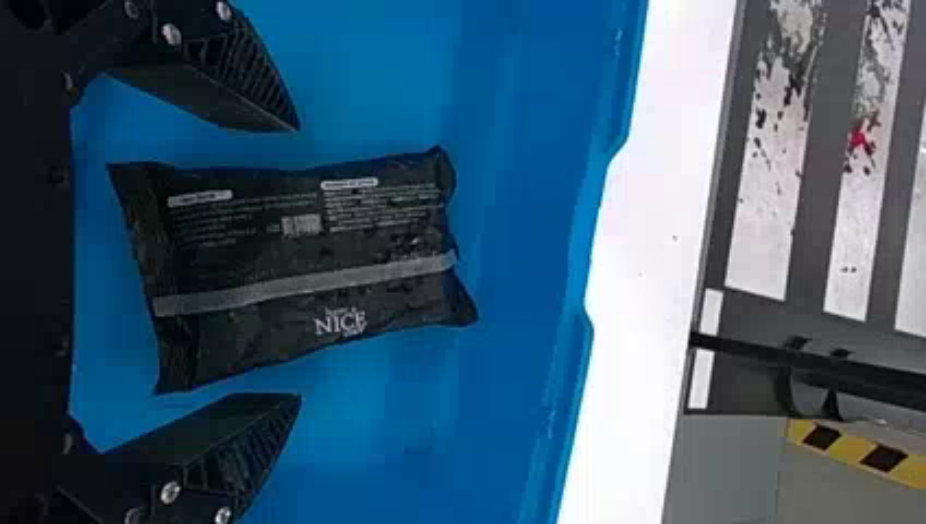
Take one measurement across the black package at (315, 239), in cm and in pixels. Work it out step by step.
True size ≈ 12.6 cm
Opposite edges: (142, 278), (447, 211)
Size in pixels = √((447 - 142)² + (278 - 211)²) = 312 px
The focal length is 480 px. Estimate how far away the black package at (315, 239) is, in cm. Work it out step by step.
Distance from the camera = focal length × true size / size in pixels = 480 × 12.6 / 312 = 19.4 cm
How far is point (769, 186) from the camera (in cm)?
178.1
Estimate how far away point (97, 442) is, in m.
0.185
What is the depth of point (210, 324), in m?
0.182
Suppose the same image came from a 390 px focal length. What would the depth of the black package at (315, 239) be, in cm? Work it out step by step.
Distance from the camera = focal length × true size / size in pixels = 390 × 12.6 / 312 = 15.8 cm
